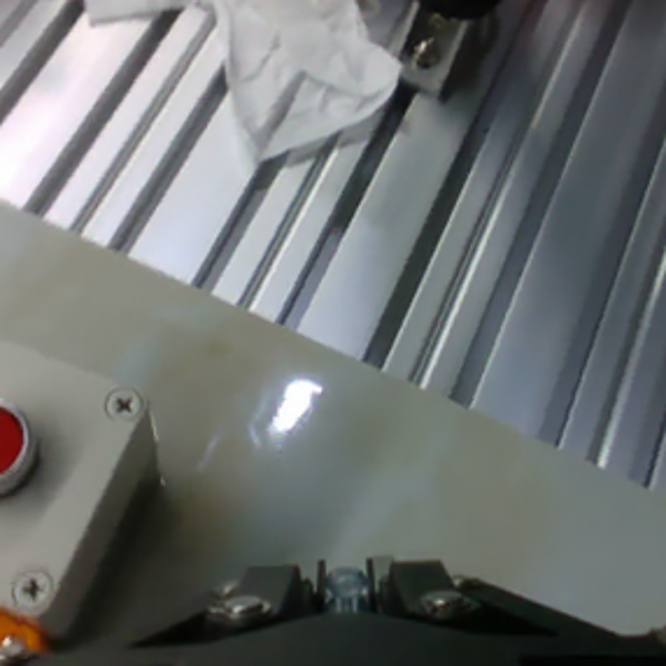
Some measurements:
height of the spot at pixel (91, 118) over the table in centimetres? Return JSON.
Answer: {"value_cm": 0.0}
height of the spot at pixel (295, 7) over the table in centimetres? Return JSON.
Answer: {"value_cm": 1.6}
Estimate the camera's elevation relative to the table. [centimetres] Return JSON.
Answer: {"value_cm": 39.8}
